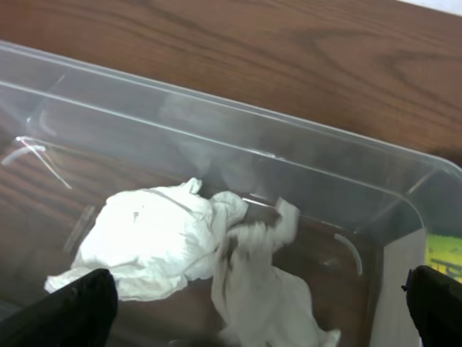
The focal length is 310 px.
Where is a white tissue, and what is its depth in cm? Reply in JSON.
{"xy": [153, 239], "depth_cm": 18.8}
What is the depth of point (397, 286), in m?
0.170
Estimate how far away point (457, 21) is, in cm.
33.0
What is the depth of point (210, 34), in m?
0.311
